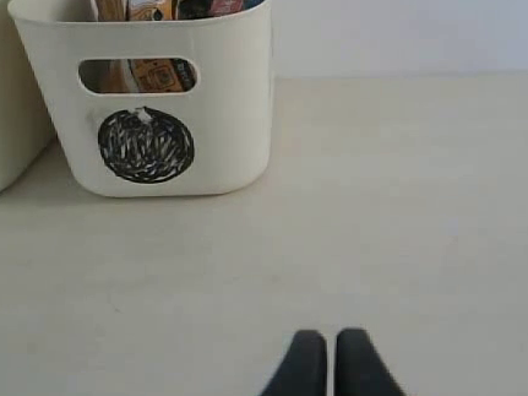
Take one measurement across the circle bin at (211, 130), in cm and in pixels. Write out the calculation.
True size ≈ 16.2 cm
Opposite edges: (34, 69), (272, 69)
Size in the image = 272 - 34 = 238 px
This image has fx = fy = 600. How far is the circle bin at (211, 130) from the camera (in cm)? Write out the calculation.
Distance from the camera = focal length · true size / size in the image = 600 · 16.2 / 238 = 40.8 cm
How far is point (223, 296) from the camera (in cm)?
38.9
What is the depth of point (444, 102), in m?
0.624
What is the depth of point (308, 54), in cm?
66.1
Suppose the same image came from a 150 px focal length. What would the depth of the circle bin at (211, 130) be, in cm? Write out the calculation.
Distance from the camera = focal length · true size / size in the image = 150 · 16.2 / 238 = 10.2 cm
